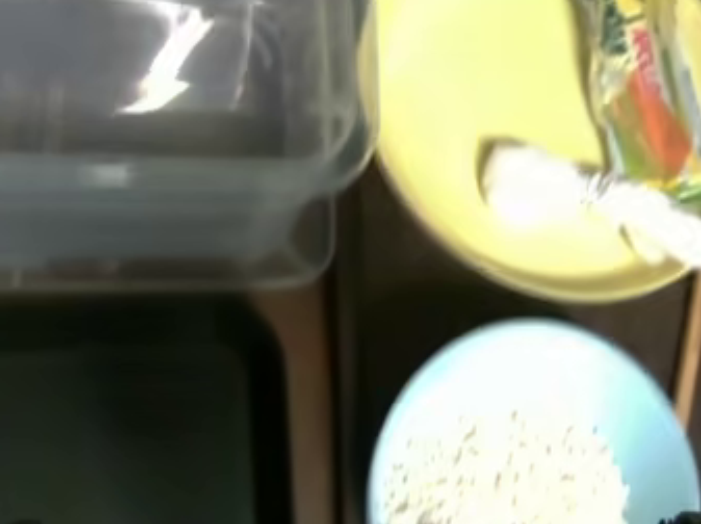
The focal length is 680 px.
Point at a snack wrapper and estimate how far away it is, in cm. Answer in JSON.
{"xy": [641, 86], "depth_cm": 30.5}
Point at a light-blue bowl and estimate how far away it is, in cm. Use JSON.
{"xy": [539, 356], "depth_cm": 25.8}
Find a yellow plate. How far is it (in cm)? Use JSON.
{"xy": [475, 17], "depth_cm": 31.0}
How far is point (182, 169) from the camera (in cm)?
17.0
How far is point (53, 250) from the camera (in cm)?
24.5
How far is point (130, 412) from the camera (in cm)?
24.8
